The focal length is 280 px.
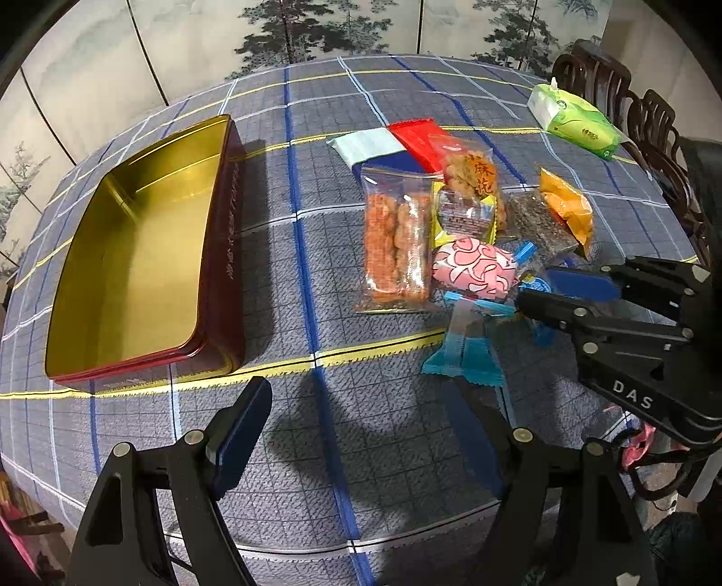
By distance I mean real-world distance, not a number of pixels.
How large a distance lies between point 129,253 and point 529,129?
18.77 inches

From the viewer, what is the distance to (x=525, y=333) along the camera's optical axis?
0.16m

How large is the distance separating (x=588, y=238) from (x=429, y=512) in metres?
0.23

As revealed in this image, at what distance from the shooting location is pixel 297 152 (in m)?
0.23

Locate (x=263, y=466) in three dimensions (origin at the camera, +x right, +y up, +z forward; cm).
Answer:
(-5.3, -8.8, 12.7)

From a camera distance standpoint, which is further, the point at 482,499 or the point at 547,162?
the point at 547,162

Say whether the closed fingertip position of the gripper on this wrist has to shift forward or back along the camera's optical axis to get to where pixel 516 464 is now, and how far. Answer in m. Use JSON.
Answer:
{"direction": "back", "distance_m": 0.071}

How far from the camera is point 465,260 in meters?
0.15

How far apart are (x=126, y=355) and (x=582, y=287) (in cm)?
32.5

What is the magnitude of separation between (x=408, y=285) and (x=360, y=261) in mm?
43

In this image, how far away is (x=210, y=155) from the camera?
9.32 inches

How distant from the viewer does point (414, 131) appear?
0.23m

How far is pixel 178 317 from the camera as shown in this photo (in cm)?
16.9

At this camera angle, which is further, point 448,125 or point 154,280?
point 448,125

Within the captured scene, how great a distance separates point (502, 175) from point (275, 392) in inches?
10.27

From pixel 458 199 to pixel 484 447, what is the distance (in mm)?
139

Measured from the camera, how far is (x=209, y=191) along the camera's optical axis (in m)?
0.22

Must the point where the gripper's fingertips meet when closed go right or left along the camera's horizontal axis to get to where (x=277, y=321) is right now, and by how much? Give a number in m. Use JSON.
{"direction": "left", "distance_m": 0.050}

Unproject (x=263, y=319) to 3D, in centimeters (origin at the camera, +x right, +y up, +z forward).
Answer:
(-6.0, -0.8, 16.6)

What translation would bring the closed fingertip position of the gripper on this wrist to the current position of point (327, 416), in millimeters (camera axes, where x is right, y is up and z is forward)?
(-17, -24, 10)

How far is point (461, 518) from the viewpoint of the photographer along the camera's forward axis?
0.11m

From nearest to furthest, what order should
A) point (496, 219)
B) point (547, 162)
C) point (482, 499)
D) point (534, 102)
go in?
1. point (482, 499)
2. point (496, 219)
3. point (547, 162)
4. point (534, 102)

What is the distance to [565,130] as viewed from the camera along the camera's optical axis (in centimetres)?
24.3

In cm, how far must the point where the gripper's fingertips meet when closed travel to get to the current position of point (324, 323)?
4.5

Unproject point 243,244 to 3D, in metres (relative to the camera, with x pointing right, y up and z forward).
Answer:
(-0.086, 0.045, 0.190)

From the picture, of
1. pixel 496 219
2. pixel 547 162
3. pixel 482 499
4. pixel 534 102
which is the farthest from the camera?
pixel 534 102
